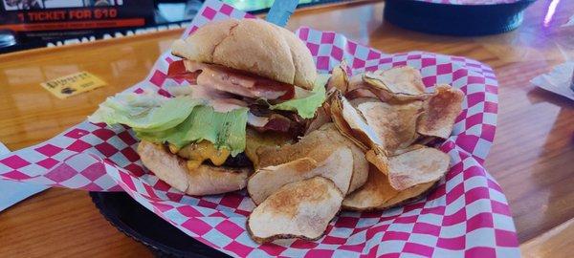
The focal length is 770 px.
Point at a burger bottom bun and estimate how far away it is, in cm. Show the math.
Location: (190, 177)
Edges: (140, 157), (243, 187)
Span in the image = √((243 - 140)² + (187 - 157)²) = 107 px
True span ≈ 8.2 cm
Distance = focal length × true span / span in the image = 770 × 8.2 / 107 = 59.0 cm
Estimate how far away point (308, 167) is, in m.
0.555
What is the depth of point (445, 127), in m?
0.617
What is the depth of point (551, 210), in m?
0.578
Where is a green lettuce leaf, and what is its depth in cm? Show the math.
Location: (174, 119)
Edges: (99, 108), (245, 131)
Span in the image = √((245 - 99)² + (131 - 108)²) = 148 px
True span ≈ 11.6 cm
Distance = focal length × true span / span in the image = 770 × 11.6 / 148 = 60.4 cm
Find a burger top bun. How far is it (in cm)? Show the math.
Location: (252, 50)
Edges: (177, 40), (313, 63)
Span in the image = √((313 - 177)² + (63 - 40)²) = 138 px
True span ≈ 10.7 cm
Distance = focal length × true span / span in the image = 770 × 10.7 / 138 = 59.7 cm
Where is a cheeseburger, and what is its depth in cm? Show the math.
Location: (221, 105)
Edges: (139, 153), (309, 53)
Span in the image = √((309 - 139)² + (153 - 53)²) = 197 px
True span ≈ 15.4 cm
Distance = focal length × true span / span in the image = 770 × 15.4 / 197 = 60.2 cm
